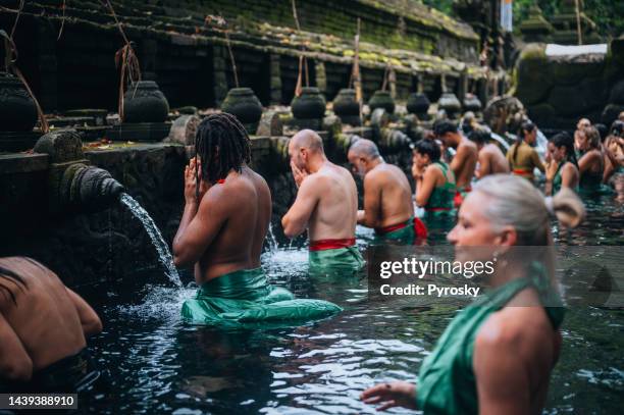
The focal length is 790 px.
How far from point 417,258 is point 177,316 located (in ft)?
10.3

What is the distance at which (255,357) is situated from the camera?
15.9 ft

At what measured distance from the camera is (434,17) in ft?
104

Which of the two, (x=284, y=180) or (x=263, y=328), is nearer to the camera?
(x=263, y=328)

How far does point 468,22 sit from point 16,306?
35.3 meters

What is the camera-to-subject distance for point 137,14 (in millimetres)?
11758

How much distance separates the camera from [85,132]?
8.08 metres

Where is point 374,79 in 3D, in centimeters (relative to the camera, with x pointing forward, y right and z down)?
(2091, 165, -339)

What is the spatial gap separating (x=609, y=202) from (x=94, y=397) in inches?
400

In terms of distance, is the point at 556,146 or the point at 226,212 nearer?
the point at 226,212

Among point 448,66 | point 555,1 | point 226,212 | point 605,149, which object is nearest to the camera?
point 226,212

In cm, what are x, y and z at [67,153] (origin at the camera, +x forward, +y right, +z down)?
(595, -183, -41)

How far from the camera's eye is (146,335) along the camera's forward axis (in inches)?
213

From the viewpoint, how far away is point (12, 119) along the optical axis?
19.8ft

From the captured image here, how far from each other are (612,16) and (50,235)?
3584 cm

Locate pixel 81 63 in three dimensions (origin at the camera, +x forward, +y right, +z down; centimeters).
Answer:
(1027, -299, -186)

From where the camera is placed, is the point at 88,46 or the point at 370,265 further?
the point at 88,46

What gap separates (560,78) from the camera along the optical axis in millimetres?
22625

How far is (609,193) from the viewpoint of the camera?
13133mm

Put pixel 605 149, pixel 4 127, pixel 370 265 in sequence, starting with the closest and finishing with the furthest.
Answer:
pixel 4 127 < pixel 370 265 < pixel 605 149

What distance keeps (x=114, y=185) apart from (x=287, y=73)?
1016cm

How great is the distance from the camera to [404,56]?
24422 mm

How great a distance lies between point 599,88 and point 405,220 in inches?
635
